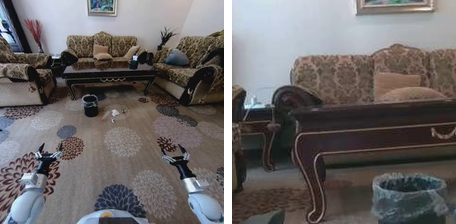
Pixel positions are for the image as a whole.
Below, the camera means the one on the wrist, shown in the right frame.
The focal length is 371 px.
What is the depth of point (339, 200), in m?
2.03
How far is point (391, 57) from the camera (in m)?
3.53
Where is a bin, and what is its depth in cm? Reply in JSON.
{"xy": [409, 210], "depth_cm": 109.2}
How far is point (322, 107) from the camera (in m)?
1.63
